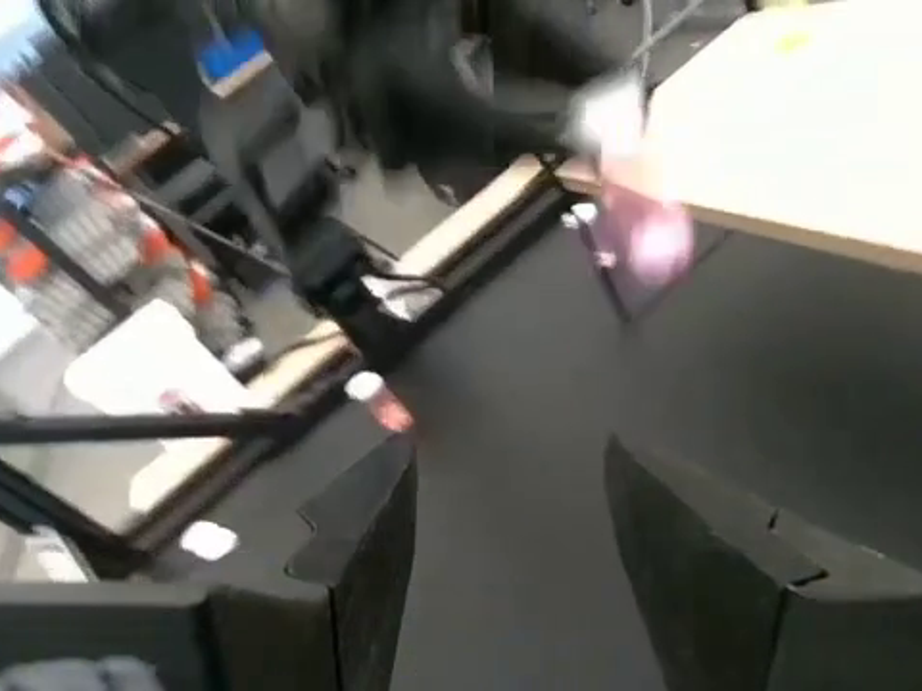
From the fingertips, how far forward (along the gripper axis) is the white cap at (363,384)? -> Roughly 40.4 centimetres.
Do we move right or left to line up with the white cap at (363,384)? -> From what I can see, left.
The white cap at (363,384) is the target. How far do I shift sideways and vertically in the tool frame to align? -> Shift 8.7 centimetres to the left and 16.6 centimetres down.
